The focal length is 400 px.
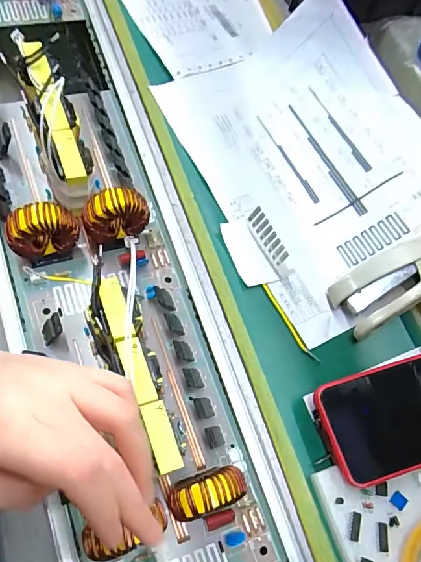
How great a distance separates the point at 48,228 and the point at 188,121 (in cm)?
19.2

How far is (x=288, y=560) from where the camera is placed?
0.261m

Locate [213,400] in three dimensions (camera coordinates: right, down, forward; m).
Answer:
(0.002, 0.097, 0.309)

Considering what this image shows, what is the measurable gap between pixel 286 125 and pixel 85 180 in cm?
21.5

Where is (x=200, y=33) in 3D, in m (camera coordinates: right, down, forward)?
(-0.012, -0.257, 0.479)

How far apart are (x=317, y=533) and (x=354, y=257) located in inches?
9.29

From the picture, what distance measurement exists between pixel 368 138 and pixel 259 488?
33.1cm

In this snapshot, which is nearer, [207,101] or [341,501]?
[341,501]

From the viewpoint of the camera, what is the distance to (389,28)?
0.488m

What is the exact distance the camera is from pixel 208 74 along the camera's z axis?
0.449 metres

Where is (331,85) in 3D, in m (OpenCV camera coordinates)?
(0.115, -0.182, 0.428)

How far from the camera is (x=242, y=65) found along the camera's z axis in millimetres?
461

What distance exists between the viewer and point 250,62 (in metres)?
0.461

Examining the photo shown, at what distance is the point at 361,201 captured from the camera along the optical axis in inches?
15.45

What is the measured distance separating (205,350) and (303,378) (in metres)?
0.083

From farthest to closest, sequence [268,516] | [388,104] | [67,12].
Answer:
[67,12] > [388,104] > [268,516]

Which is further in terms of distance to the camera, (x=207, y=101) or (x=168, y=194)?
(x=207, y=101)

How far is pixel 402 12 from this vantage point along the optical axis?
49.0 cm

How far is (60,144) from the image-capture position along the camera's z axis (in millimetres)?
334

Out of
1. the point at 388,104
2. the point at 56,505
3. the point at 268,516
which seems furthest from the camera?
the point at 388,104

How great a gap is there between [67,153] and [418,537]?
1.264ft

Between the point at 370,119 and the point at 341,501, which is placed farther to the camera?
the point at 370,119

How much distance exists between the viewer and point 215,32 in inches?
19.38
